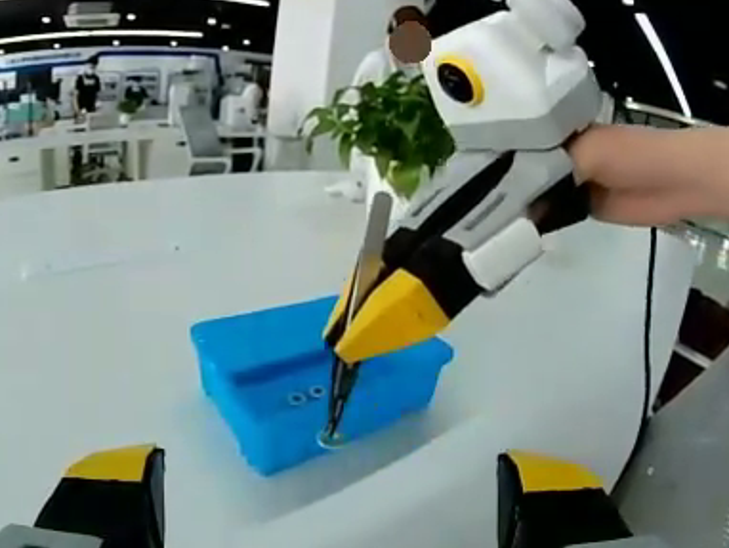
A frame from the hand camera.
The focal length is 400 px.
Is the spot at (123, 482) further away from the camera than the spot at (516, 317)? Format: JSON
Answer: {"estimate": false}
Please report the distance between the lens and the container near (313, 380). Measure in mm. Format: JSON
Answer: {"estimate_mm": 325}
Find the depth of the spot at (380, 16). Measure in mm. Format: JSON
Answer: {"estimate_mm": 2772}
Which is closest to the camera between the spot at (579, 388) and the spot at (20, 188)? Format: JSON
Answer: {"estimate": "spot at (579, 388)"}
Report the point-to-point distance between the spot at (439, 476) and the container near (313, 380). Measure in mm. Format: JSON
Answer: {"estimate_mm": 132}
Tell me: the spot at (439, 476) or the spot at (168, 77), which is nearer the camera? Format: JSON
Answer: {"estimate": "spot at (439, 476)"}
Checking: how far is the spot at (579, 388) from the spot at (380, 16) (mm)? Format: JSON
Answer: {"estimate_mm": 3261}
